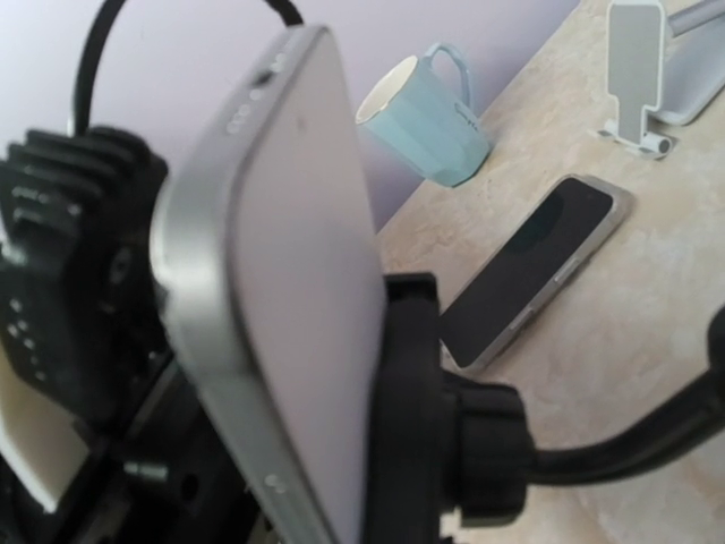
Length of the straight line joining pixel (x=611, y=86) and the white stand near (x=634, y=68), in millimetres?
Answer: I get 32 mm.
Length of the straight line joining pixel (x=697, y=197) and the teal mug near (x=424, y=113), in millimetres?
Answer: I get 250 mm.
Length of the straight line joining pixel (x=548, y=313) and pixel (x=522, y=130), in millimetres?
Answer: I get 228 mm.
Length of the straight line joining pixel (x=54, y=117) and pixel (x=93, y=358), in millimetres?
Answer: I get 567 mm.
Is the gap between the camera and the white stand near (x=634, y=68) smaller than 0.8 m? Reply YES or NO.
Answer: YES
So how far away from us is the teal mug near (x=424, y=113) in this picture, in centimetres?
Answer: Its depth is about 48.6 cm.
